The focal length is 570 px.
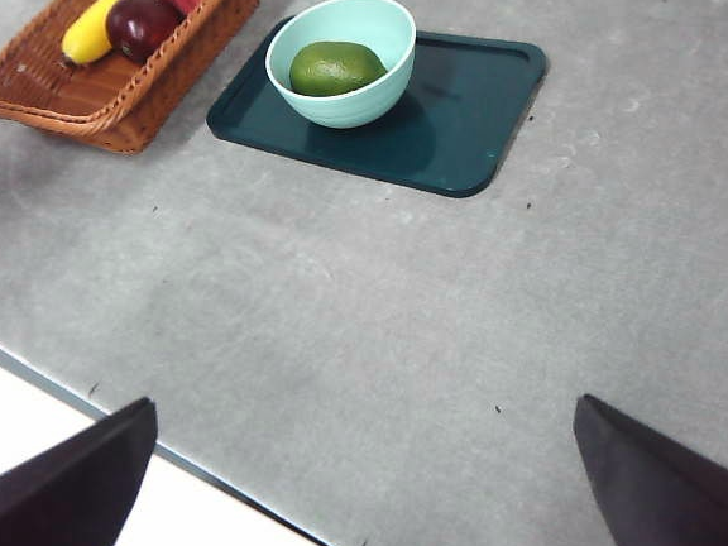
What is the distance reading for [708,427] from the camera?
11.90 inches

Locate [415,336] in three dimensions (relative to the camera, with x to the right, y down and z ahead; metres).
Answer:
(0.033, 0.041, 0.366)

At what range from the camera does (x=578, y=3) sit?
0.501 meters

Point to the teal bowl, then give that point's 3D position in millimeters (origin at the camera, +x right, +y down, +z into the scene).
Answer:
(368, 106), at (3, -126, 432)

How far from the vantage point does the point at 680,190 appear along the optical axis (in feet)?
1.255

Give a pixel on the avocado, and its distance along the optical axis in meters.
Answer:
(339, 68), 0.444 meters

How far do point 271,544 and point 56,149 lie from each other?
42.9 centimetres

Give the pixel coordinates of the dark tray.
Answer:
(482,116)

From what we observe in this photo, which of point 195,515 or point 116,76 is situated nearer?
point 195,515

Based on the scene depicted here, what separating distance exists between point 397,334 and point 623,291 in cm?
14.2

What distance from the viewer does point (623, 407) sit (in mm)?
317

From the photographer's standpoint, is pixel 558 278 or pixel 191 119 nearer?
pixel 558 278

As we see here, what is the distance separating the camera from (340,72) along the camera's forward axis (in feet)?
1.453

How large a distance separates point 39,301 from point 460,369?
13.07 inches

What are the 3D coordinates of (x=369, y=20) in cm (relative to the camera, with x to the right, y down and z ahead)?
(0.5, -21.1, 48.0)

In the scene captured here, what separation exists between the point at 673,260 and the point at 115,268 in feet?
1.313

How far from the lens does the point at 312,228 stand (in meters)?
0.432

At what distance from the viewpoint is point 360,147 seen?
463mm

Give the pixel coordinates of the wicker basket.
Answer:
(104, 103)

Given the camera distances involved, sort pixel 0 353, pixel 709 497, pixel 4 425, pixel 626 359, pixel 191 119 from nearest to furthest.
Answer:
pixel 709 497
pixel 626 359
pixel 4 425
pixel 0 353
pixel 191 119

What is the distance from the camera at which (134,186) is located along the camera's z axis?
49.8cm
